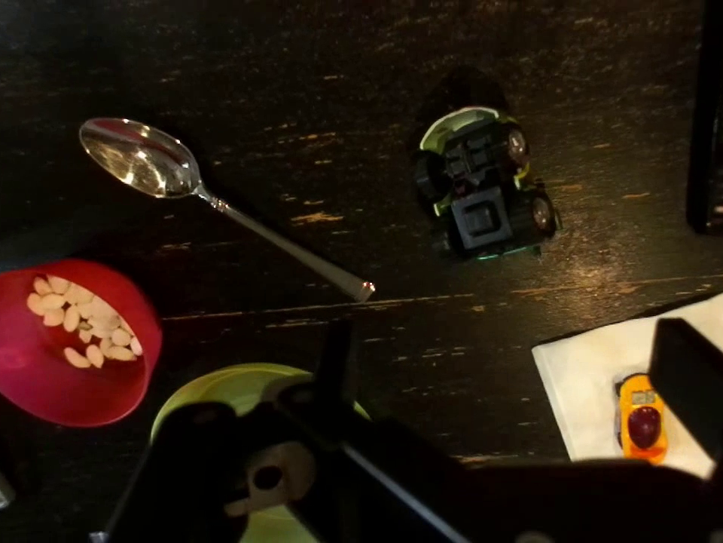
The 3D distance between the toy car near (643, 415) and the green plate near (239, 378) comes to 28 cm.
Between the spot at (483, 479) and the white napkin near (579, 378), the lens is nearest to the spot at (483, 479).
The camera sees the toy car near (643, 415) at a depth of 36 cm.
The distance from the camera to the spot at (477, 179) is 30 cm.
